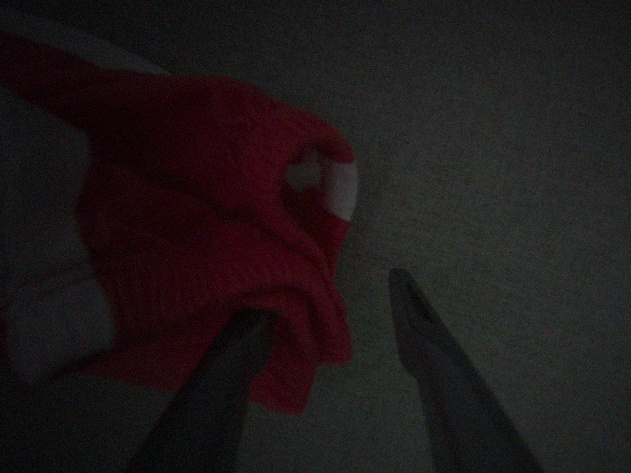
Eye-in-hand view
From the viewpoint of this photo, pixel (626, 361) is 4.8 inches away.
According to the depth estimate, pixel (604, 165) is 4.7 inches from the camera.
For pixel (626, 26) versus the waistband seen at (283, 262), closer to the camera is the waistband seen at (283, 262).
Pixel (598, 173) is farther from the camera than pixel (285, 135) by 1.5 inches.
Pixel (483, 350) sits 4.8 inches from the camera.
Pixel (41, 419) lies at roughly 5.3 inches from the camera.
